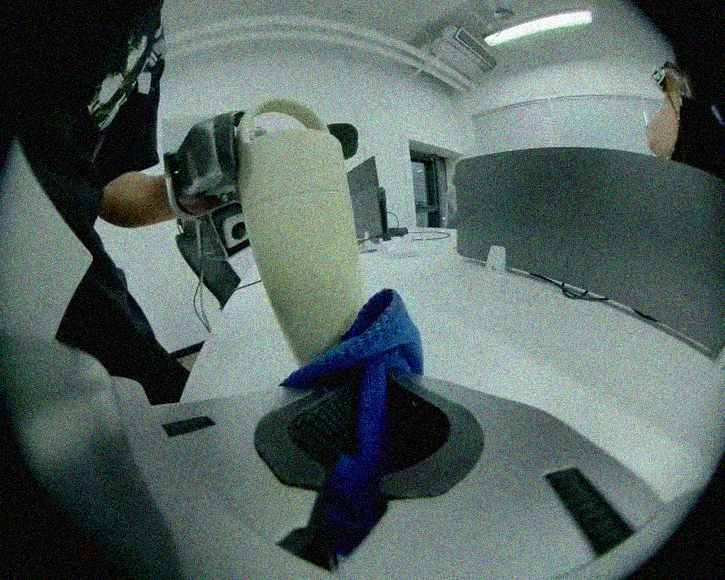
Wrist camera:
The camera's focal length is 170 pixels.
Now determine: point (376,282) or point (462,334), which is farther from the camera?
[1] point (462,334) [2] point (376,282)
[2]
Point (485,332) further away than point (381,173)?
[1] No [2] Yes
[1]
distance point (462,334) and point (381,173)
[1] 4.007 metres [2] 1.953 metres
[2]
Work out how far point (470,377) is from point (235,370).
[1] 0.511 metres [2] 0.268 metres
[2]
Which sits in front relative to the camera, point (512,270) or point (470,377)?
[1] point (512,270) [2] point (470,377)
[2]
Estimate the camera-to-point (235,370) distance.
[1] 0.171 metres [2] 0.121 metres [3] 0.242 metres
[1]
